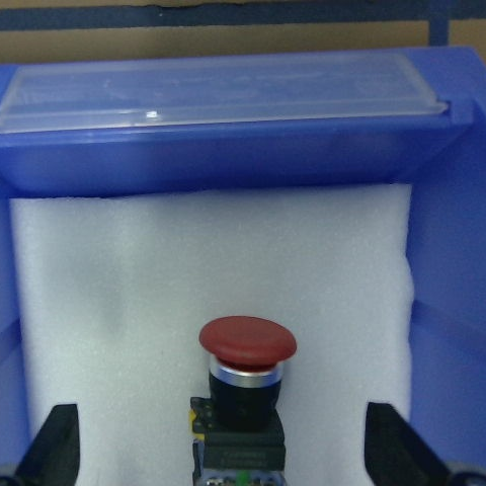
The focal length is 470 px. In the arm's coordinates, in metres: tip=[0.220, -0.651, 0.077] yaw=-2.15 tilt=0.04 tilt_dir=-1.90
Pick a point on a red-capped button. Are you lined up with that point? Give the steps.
Red-capped button: pixel (247, 390)
Where the gripper would land: (220, 387)
Gap right in the picture: about 0.010 m
Gap up in the picture: about -0.001 m
Picture right, in the arm's axes = (cos(yaw), sin(yaw)) = (cos(-2.15), sin(-2.15)) = (-0.547, -0.837)
Picture up, in the arm's axes = (-sin(yaw), cos(yaw)) = (0.837, -0.547)
Move = gap right * picture right + gap up * picture up = 0.010 * (-0.547, -0.837) + (-0.001) * (0.837, -0.547) = (-0.006, -0.008) m
Goal = tip + move = (0.220, -0.651) + (-0.006, -0.008) = (0.214, -0.659) m
Distance to move = sqrt((-0.006)^2 + (-0.008)^2) = 0.010 m
Lined up (within 0.02 m)? 0.010 < 0.02, so yes
